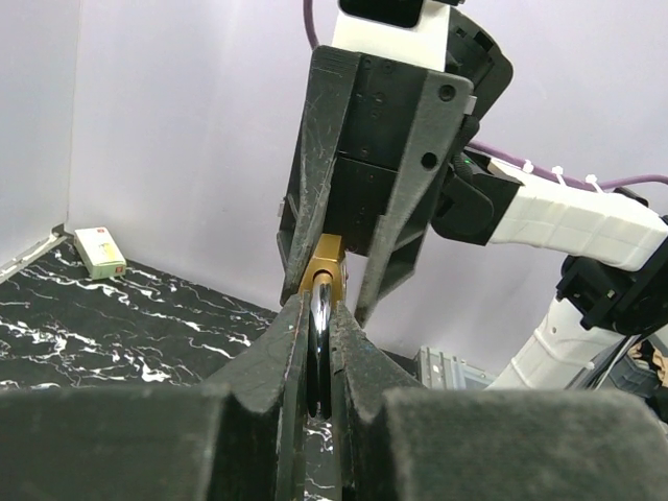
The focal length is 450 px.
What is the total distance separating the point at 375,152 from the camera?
233mm

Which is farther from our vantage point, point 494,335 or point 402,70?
point 494,335

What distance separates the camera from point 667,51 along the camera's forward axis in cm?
63.0

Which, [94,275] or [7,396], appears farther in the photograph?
[94,275]

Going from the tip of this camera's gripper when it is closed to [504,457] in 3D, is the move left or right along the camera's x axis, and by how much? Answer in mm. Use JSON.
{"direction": "right", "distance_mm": 17}

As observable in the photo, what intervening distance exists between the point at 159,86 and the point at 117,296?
1.176 feet

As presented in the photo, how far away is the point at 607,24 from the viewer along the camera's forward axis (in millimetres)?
623

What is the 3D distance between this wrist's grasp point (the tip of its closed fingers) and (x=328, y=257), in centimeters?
1.8

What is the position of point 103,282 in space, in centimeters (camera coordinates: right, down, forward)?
(-40.2, 5.5, 77.7)

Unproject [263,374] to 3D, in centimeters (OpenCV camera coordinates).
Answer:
(-1.3, 2.3, 8.4)

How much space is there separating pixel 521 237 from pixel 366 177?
0.653 feet

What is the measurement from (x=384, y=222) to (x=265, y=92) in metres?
0.59

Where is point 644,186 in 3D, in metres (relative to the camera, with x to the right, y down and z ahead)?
(0.486, -0.101, 0.710)

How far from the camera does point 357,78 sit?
0.23 metres

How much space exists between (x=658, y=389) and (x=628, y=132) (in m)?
2.38

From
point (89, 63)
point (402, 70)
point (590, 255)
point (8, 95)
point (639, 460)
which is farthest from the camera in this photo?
point (89, 63)

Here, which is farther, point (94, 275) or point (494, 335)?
point (494, 335)

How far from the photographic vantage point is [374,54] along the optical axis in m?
0.23

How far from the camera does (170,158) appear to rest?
31.00 inches

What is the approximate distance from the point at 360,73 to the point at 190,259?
72.2 centimetres

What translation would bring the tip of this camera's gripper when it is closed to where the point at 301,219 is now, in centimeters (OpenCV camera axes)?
(-0.9, -3.2, 4.2)

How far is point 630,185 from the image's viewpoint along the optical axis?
71.5cm

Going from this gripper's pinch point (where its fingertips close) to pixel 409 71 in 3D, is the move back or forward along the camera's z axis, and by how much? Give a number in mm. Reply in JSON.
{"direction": "forward", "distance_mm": 72}

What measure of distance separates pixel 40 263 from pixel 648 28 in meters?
1.00

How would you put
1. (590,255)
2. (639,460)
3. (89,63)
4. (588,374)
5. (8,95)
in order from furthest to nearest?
1. (588,374)
2. (89,63)
3. (8,95)
4. (590,255)
5. (639,460)

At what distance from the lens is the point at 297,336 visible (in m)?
0.11

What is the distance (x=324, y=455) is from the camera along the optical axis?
24.74 inches
